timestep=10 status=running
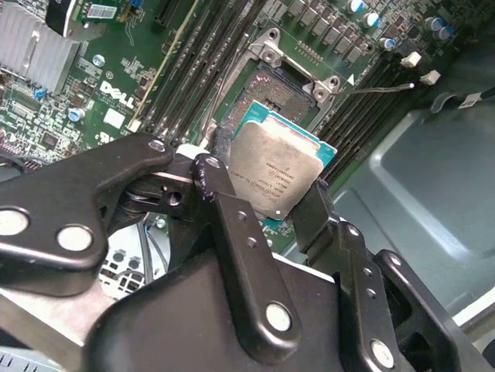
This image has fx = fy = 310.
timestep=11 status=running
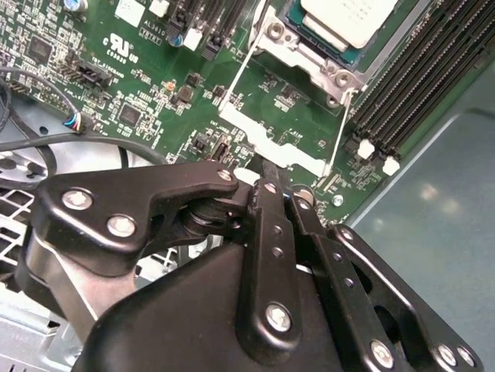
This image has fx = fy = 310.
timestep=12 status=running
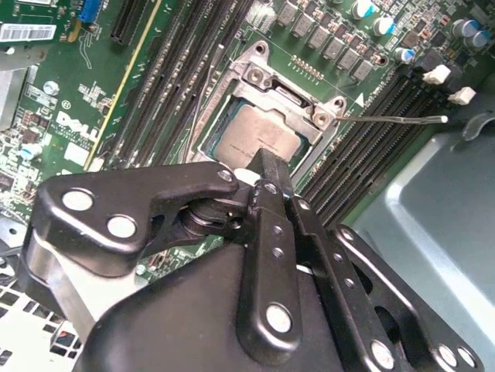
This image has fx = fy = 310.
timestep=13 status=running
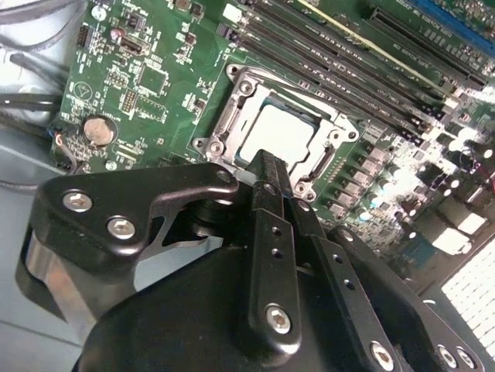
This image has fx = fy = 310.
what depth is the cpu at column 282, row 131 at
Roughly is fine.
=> 21 centimeters
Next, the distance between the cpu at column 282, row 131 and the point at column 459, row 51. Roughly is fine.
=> 12 centimeters
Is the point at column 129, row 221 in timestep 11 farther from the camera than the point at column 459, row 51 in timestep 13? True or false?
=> false
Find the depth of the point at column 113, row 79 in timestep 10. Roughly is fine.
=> 22 centimeters
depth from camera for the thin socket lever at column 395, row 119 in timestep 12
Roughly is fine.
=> 14 centimeters
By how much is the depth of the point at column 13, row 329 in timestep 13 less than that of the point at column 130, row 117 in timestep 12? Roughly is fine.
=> 5 centimeters
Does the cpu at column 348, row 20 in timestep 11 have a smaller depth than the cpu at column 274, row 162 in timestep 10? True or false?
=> false
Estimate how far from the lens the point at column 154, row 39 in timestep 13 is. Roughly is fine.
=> 19 centimeters
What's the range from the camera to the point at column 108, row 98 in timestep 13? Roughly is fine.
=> 21 centimeters
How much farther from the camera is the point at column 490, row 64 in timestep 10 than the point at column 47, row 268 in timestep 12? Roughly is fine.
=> 13 centimeters
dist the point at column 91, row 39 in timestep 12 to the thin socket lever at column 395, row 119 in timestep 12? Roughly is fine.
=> 17 centimeters
